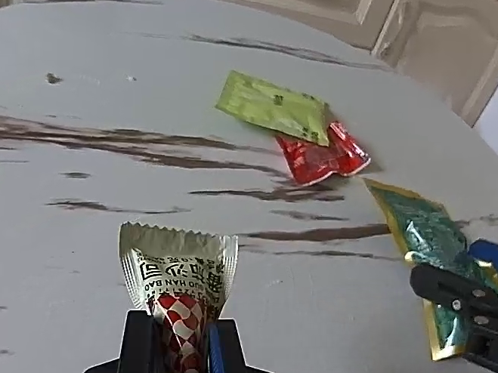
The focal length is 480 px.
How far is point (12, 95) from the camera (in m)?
0.31
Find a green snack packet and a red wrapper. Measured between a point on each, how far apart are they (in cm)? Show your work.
Green snack packet: pixel (254, 100), depth: about 33.5 cm
Red wrapper: pixel (309, 161), depth: about 30.1 cm
Gap across the image: about 5.7 cm
Depth gap = 33.5 - 30.1 = 3.4 cm
Total distance = sqrt(gap across the image^2 + depth gap^2) = sqrt(5.7^2 + 3.4^2) = 6.6 cm
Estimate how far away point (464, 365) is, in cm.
22.6
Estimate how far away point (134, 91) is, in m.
0.33
